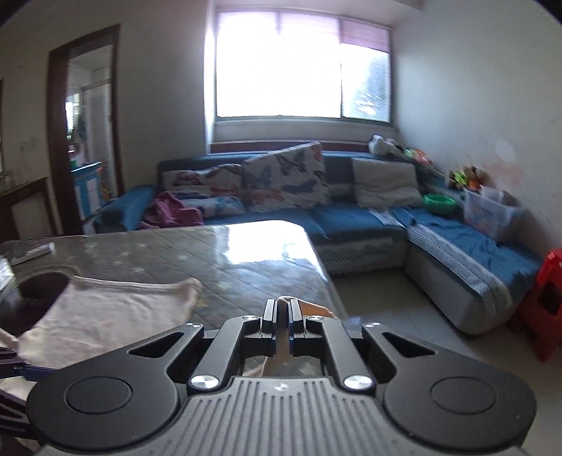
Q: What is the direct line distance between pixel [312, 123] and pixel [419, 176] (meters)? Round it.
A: It comes to 1.20 m.
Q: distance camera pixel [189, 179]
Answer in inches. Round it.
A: It's about 68 in away.
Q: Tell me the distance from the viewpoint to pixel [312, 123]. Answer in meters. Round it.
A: Pixel [312, 123] sits about 2.48 m away.
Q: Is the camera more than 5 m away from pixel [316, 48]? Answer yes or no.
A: No.
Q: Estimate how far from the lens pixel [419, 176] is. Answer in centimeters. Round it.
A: 203 cm or so.
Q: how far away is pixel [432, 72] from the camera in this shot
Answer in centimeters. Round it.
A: It's about 176 cm away.
